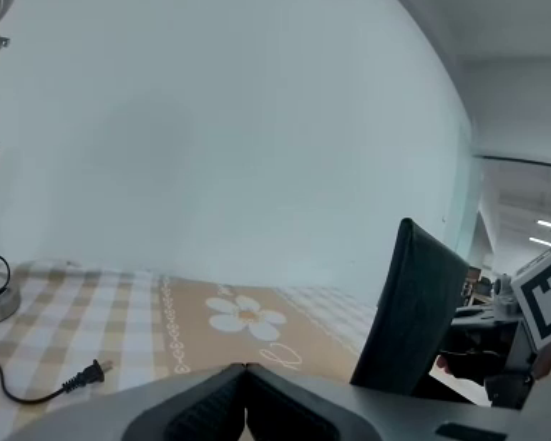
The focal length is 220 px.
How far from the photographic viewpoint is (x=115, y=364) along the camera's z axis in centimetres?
17.7

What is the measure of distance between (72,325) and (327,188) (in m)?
0.744

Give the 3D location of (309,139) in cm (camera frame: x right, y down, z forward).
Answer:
(10.7, -24.9, 66.7)

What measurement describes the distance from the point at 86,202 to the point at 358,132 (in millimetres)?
871

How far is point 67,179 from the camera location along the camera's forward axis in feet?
1.104

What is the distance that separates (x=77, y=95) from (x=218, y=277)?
1.827 ft

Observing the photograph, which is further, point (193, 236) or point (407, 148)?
point (407, 148)

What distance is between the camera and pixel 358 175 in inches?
32.06

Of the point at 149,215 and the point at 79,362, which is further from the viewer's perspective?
the point at 149,215

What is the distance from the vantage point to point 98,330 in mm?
222

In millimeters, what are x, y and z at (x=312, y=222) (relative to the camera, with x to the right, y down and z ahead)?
(122, 6, 713)

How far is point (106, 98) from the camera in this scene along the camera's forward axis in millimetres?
364

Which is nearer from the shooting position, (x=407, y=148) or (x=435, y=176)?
(x=407, y=148)

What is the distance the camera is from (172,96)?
0.443 metres

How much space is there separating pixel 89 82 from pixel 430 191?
1.602 metres

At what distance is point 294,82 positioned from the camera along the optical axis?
0.615 meters

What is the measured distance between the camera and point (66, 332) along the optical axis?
187mm

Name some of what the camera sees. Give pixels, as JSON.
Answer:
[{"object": "lid", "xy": [414, 311]}]
